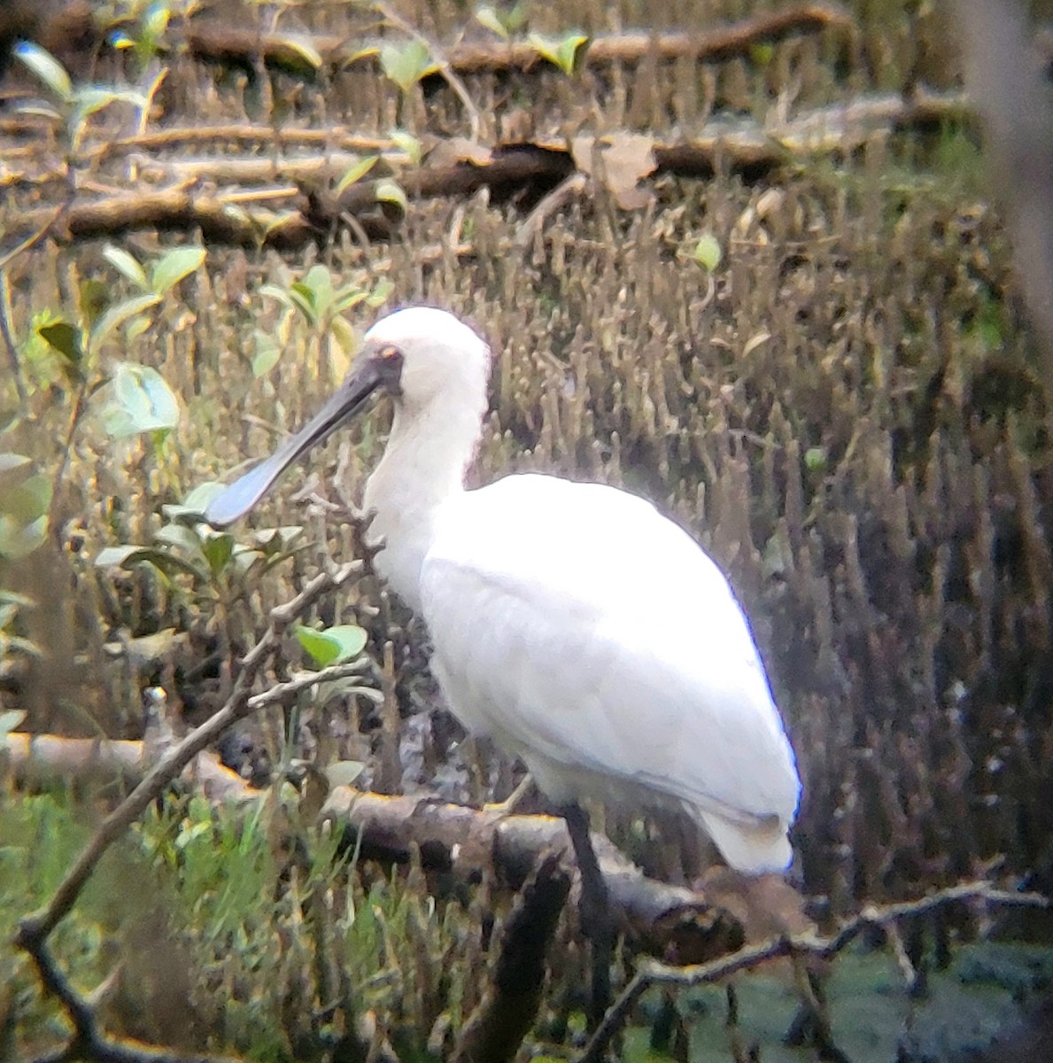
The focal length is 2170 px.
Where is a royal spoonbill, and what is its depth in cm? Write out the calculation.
Location: (562, 610)
Edges: (350, 376), (785, 865)
Span in pixels = √((785 - 350)² + (865 - 376)²) = 654 px
True span ≈ 50.4 cm
Depth = focal length · true span / span in pixels = 2170 · 50.4 / 654 = 167.2 cm
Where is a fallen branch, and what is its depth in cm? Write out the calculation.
Location: (522, 854)
Edges: (330, 796), (742, 934)
Span in pixels = √((742 - 330)² + (934 - 796)²) = 434 px
True span ≈ 32.5 cm
Depth = focal length · true span / span in pixels = 2170 · 32.5 / 434 = 162.5 cm
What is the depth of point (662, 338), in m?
1.90
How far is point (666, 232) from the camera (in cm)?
198.4
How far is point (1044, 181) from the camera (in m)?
1.09
